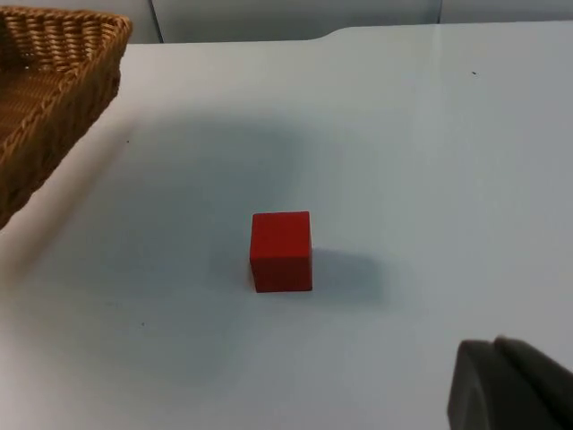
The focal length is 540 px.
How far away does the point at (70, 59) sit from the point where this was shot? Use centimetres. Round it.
Estimated at 60 centimetres.

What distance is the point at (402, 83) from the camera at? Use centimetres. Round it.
The depth is 66 centimetres.

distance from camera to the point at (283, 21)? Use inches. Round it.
The depth is 32 inches.

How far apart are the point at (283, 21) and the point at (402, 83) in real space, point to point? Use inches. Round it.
My estimate is 9 inches.

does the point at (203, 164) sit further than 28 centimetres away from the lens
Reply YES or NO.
YES

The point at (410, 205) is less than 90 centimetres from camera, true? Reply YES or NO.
YES

